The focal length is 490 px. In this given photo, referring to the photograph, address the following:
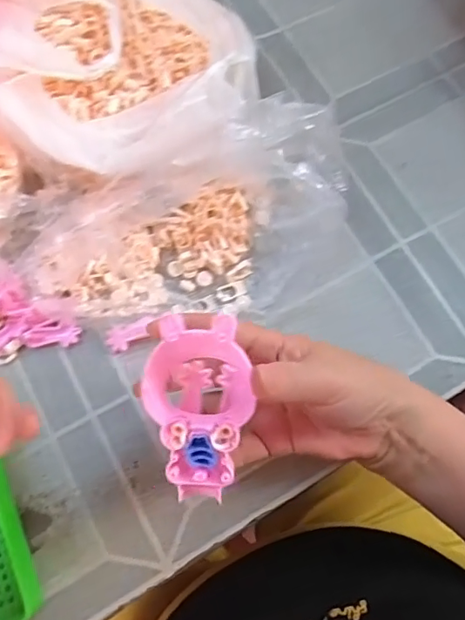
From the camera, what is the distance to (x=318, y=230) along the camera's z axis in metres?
0.393

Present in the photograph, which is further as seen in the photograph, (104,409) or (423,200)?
(423,200)

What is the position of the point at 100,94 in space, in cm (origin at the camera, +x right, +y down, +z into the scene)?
(-10.3, -16.8, 38.5)

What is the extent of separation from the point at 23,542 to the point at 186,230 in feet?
0.800

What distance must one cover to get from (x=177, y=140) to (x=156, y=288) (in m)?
0.110

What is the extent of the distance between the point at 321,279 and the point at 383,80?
0.680ft

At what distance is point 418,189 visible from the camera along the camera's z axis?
16.50 inches

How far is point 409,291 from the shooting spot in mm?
393

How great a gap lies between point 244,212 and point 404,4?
0.292 m

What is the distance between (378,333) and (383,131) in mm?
182

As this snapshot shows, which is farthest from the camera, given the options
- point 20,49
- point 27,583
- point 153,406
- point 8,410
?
point 20,49

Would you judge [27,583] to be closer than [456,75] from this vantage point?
Yes

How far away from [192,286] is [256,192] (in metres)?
0.096

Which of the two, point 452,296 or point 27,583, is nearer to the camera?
point 27,583

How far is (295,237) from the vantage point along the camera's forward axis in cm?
38.8

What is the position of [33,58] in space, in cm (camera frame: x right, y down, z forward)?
(-14.0, -17.6, 34.6)

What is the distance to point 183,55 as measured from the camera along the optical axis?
395 millimetres

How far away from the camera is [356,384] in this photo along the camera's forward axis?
0.944 feet

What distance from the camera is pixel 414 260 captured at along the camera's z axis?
0.401m

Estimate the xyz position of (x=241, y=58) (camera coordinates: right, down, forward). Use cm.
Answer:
(0.7, -19.5, 38.4)

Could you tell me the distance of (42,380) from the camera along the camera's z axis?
368mm

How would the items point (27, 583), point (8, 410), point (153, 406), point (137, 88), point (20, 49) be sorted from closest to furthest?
1. point (8, 410)
2. point (153, 406)
3. point (27, 583)
4. point (20, 49)
5. point (137, 88)

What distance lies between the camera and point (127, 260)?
0.375m
